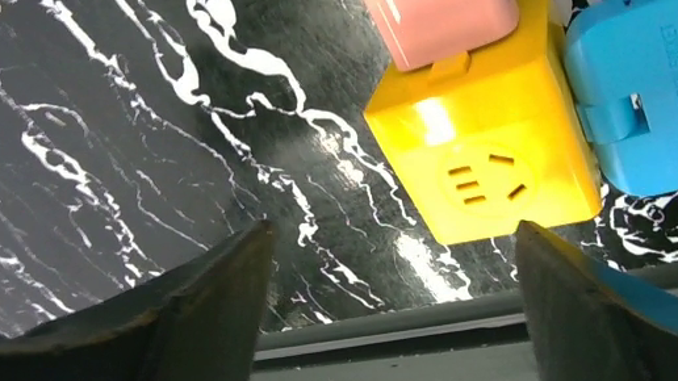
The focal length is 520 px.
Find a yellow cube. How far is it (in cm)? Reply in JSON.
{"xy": [478, 132], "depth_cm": 15.2}
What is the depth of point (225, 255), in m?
0.112
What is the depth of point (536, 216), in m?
0.167
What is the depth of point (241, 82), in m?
0.239
